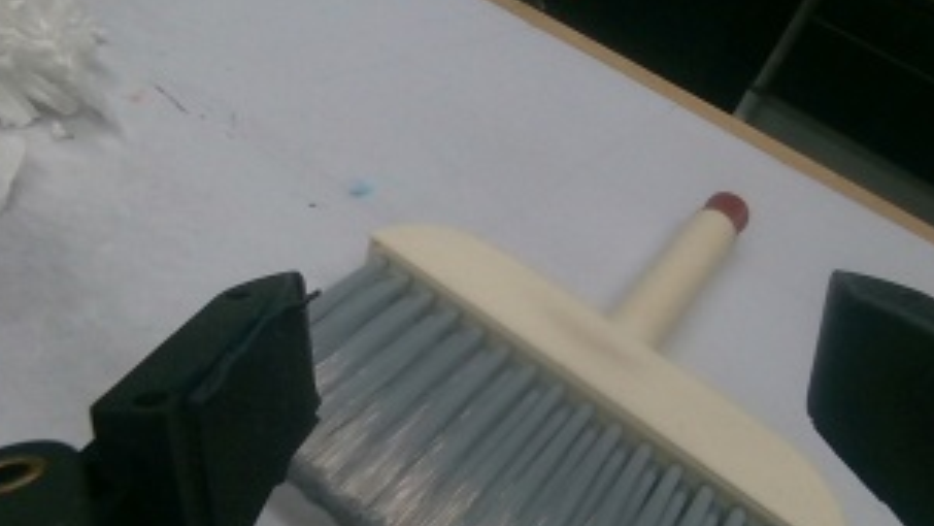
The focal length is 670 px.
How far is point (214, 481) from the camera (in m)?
0.069
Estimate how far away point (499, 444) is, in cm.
17.5
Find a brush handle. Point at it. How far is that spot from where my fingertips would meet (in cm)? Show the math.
Where the fingertips would meet: pixel (562, 329), depth: about 11.2 cm
Brush handle: pixel (663, 295), depth: about 25.0 cm
Forward = object depth - fingertip depth = 25.0 - 11.2 = 13.8 cm
Right of the fingertips: about 4.8 cm
Down from the fingertips: about -0.5 cm
Straight-line distance = sqrt(forward^2 + right^2 + down^2) = sqrt(13.8^2 + 4.8^2 + (-0.5)^2) = 14.6 cm
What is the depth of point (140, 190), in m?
0.222
